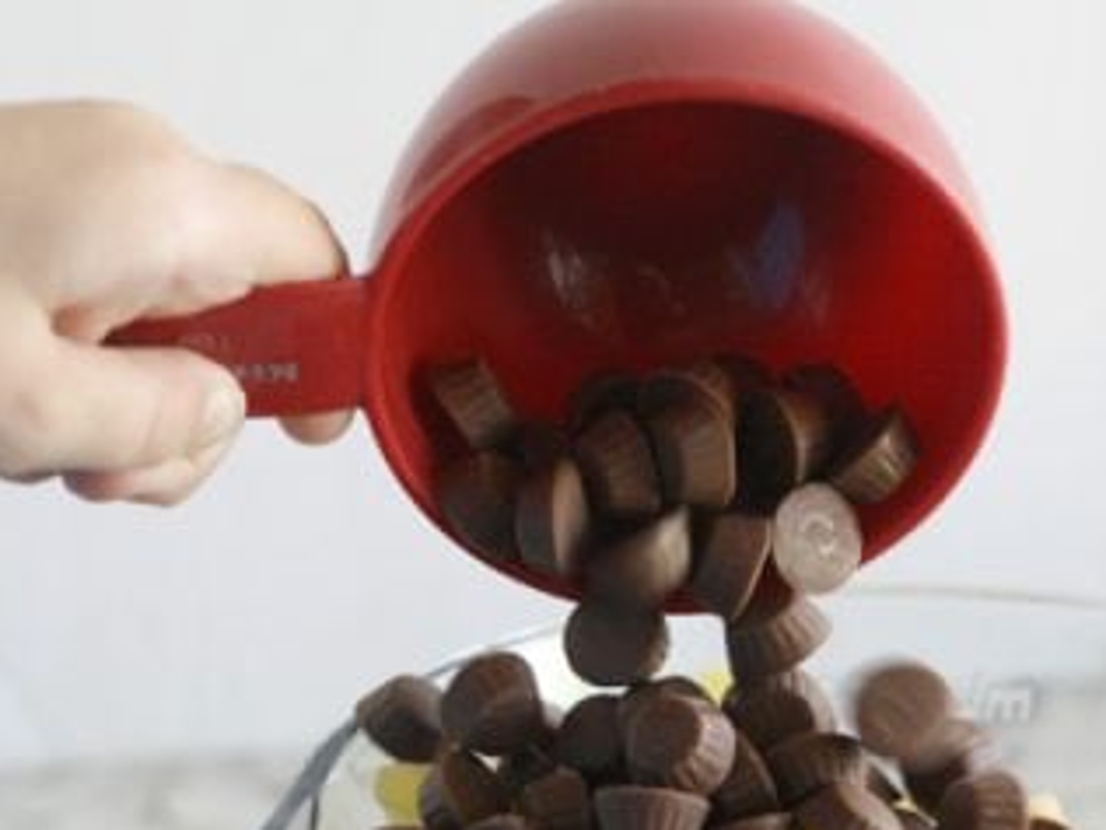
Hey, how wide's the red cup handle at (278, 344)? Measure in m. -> Roughly 0.019 m.
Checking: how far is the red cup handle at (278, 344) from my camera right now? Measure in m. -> Somewhere near 0.751 m.
